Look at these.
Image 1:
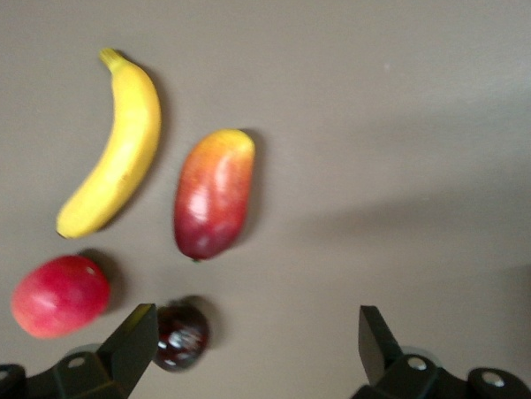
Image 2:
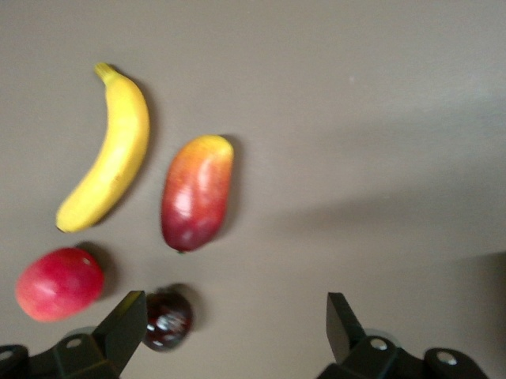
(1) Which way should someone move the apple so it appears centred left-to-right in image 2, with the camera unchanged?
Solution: right
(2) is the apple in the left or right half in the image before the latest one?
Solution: left
